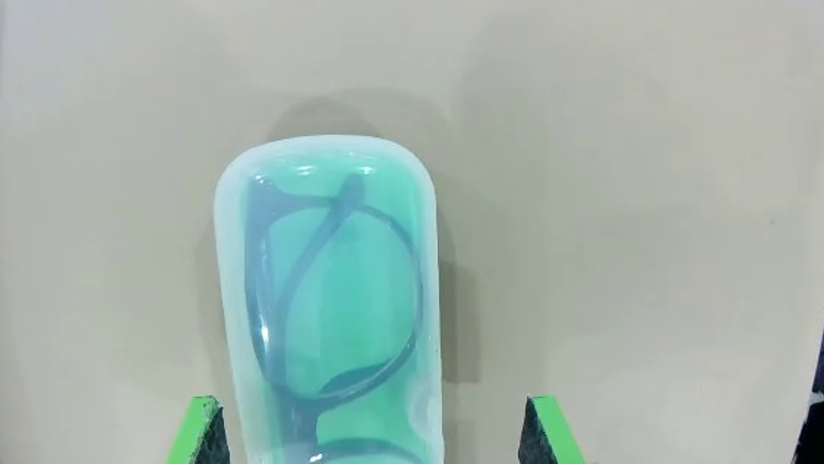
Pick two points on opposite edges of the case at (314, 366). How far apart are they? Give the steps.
Physical span ≈ 6.2 cm
Endpoints: (232, 369), (440, 363)
Apparent span = sqrt((440 - 232)^2 + (369 - 363)^2) = 208 px
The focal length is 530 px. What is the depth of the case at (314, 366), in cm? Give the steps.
Distance from the camera = focal length * physical span / apparent span = 530 * 6.2 / 208 = 15.8 cm
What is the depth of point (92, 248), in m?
0.159
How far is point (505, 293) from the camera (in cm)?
16.8
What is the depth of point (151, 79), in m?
0.149
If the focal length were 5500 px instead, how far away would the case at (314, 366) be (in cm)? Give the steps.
Distance from the camera = focal length * physical span / apparent span = 5500 * 6.2 / 208 = 163.9 cm
